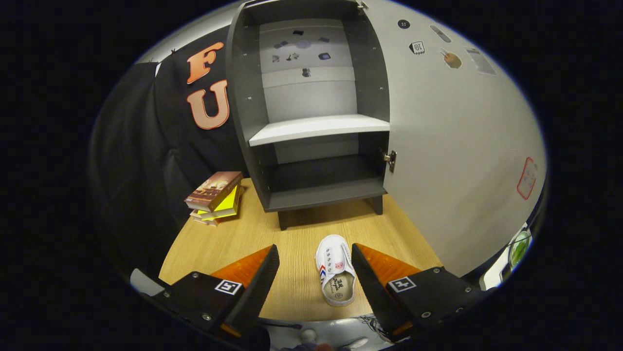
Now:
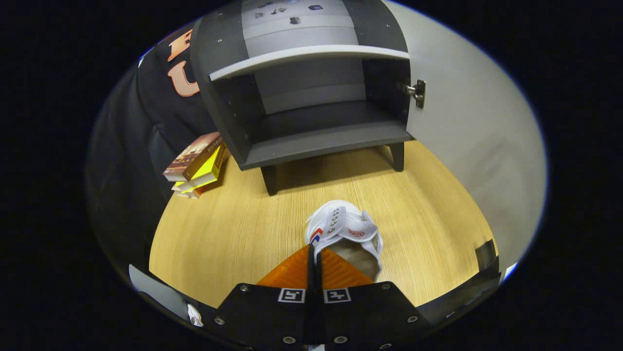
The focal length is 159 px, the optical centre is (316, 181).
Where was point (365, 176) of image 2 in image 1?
[353, 218]
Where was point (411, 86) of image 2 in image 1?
[387, 154]
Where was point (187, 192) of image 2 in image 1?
[207, 220]
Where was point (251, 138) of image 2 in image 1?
[270, 188]
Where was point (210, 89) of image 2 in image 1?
[249, 151]
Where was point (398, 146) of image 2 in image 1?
[378, 198]
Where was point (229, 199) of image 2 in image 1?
[247, 230]
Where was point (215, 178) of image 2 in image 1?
[235, 212]
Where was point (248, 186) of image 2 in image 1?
[263, 221]
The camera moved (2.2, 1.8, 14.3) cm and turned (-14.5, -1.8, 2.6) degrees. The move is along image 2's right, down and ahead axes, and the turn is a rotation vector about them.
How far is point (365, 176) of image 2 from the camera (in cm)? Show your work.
Same point in image 1: (353, 218)
Lens distortion: too large to triangulate
Depth ≈ 37.5 cm
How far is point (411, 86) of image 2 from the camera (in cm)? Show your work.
Same point in image 1: (387, 154)
Lens distortion: too large to triangulate
Depth ≈ 19.6 cm
